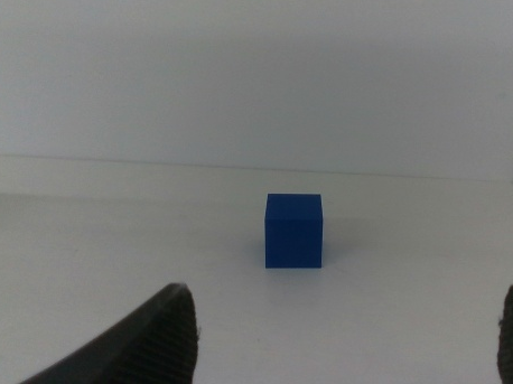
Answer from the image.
If the gripper were to line up with the blue cube, would it shift left or right?

To line up with the blue cube, the gripper must shift left.

By how much should the gripper move forward to bring its tips level with the blue cube?

Projected onto the approach axis, the distance from the fingertips to the blue cube comes to 29.4 cm.

